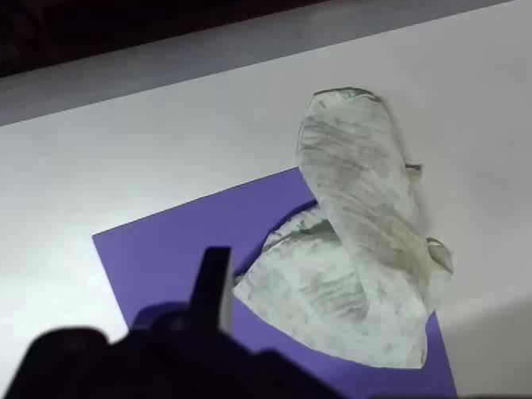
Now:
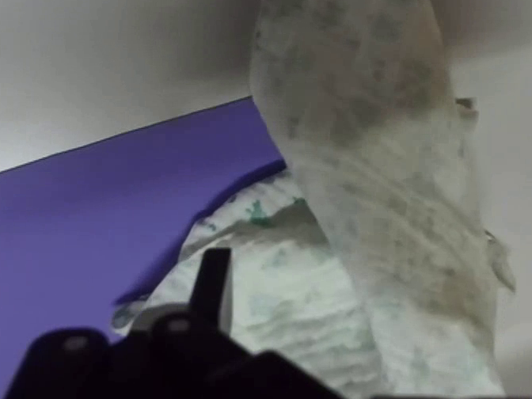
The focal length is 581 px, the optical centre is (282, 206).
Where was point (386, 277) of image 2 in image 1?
[364, 249]
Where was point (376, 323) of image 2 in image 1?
[362, 277]
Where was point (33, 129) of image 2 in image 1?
[191, 185]
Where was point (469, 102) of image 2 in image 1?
[419, 167]
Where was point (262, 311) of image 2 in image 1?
[306, 279]
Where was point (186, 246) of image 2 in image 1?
[265, 245]
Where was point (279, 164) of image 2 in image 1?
[314, 201]
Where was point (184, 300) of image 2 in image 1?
[264, 274]
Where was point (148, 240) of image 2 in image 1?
[245, 243]
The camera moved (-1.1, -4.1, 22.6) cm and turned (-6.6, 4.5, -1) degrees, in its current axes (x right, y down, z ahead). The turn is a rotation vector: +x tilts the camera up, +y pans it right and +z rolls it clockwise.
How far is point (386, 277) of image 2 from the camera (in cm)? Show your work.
Match in image 1: (364, 249)
Lens distortion: small
Corrected for the turn = (364, 249) rotated by (6.6, -4.5, 1) degrees = (318, 183)
Shift in y = 183 − 277 = -94 px
Pixels from centre = 183 − 206 = -23 px
Depth = (focal length × move down − pixels from centre × move ahead) ÷ shift = (581 × (-4.1) − (-23) × 22.6) ÷ (-94) = (-2382.1 − (-519.8)) ÷ (-94) = -1862.3 ÷ (-94) = 19.8 cm
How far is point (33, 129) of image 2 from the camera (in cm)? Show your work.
Match in image 1: (191, 185)
Lens distortion: small
Corrected for the turn = (191, 185) rotated by (6.6, -4.5, 1) degrees = (143, 114)
Shift in x = 143 − 33 = 110 px
Pixels from centre = 143 − 282 = -139 px
Depth = (focal length × move right − pixels from centre × move ahead) ÷ shift = (581 × (-1.1) − (-139) × 22.6) ÷ 110 = (-639.1 − (-3141.4)) ÷ 110 = 2502.3 ÷ 110 = 22.7 cm
